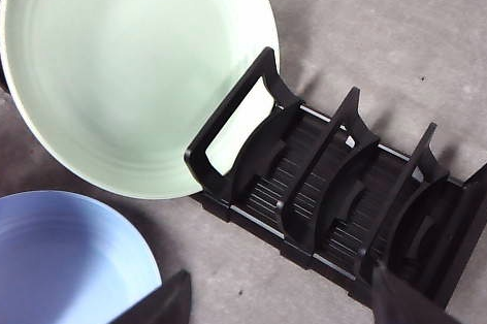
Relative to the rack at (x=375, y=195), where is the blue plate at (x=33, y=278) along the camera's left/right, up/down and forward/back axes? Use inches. left by 9.9, down by 2.3, back by 0.7
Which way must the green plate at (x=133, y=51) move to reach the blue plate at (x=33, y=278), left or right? left
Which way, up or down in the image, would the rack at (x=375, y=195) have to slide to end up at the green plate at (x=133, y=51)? up
